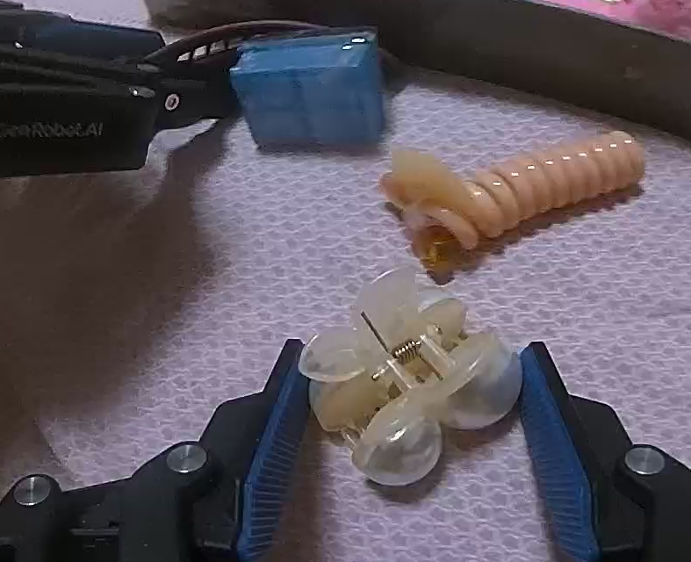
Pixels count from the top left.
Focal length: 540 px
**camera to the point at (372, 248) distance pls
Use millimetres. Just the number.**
148

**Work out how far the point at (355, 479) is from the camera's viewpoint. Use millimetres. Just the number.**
120

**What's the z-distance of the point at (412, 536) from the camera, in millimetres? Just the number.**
112

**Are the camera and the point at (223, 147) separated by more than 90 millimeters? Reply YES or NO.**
YES

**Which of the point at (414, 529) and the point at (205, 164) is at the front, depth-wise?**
point at (414, 529)

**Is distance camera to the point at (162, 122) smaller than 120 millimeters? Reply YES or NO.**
NO

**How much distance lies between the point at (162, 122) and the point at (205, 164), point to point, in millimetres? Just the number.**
20

